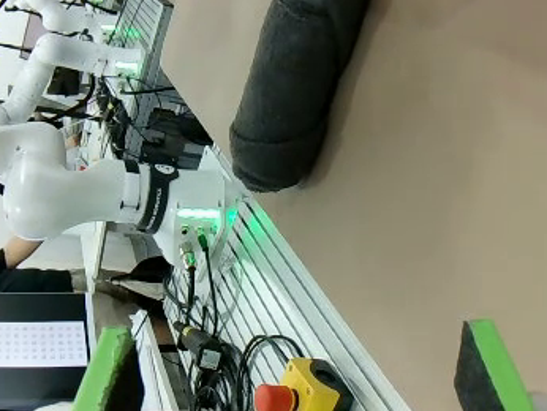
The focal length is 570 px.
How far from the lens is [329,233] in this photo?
19.03 inches

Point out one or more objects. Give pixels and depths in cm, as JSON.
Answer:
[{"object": "grey towel", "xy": [298, 70], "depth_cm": 46.6}]

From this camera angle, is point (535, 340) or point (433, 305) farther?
point (433, 305)

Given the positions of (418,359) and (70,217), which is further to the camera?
(70,217)

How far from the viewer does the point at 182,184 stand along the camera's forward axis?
103.6 cm

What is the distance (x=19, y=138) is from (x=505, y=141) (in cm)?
82.6

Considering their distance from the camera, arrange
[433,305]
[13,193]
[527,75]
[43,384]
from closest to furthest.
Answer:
[527,75] → [433,305] → [13,193] → [43,384]

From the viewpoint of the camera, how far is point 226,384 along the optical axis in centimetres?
93.0

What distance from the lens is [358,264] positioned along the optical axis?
0.44m

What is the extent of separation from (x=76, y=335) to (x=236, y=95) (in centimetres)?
84.1

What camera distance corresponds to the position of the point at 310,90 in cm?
47.6

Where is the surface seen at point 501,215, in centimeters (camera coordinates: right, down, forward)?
(13.4, 0.6, 32.0)

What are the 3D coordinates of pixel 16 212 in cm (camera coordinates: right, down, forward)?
(-43.0, 1.3, 89.8)

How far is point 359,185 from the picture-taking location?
45.5 centimetres

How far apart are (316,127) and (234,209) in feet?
1.74

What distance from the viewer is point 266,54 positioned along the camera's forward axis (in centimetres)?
47.3

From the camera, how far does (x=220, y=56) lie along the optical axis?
0.80 m

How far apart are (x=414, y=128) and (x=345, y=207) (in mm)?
97
